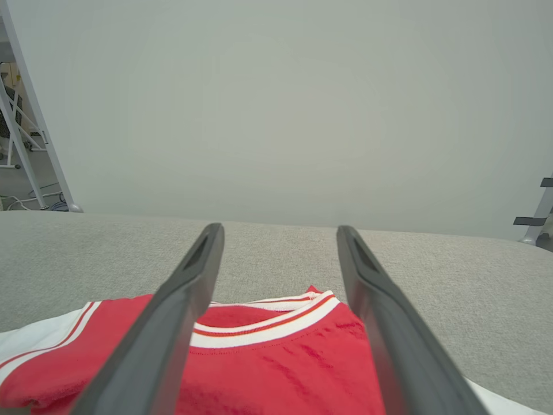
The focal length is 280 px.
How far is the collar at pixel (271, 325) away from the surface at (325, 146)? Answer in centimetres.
around 45.6 cm
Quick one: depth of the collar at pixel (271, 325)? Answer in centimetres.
around 22.2 cm
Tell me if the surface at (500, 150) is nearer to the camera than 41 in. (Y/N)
Y
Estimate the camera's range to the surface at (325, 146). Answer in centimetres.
around 60.5 cm
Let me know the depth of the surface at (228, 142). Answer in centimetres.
around 63.4 cm
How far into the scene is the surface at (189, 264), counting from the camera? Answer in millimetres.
around 87 mm
